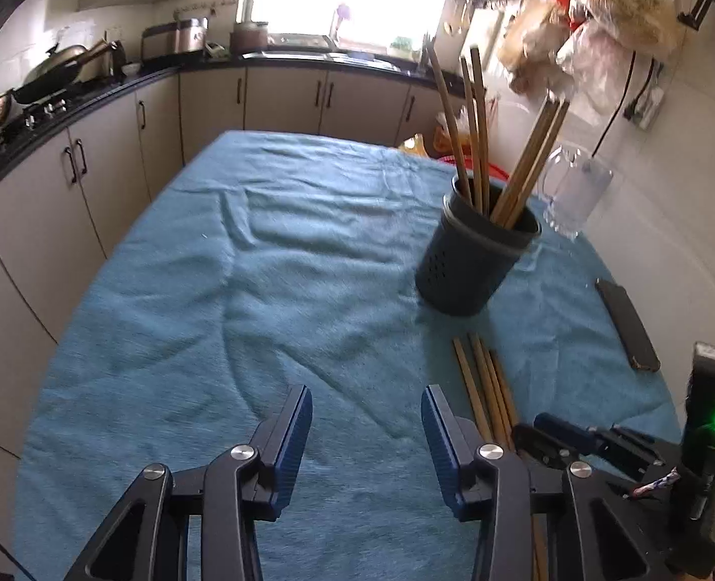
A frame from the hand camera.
1. How much further from the lens than the surface at (286, 441) is the surface at (241, 273) in centimeters?
roughly 17.5 centimeters
2. Which has the larger distance to the camera, the surface at (533, 180) or the surface at (325, 478)?
the surface at (533, 180)
3. What's the depth of the surface at (230, 233) in this frame in centimeters?
roughly 29.1 centimeters
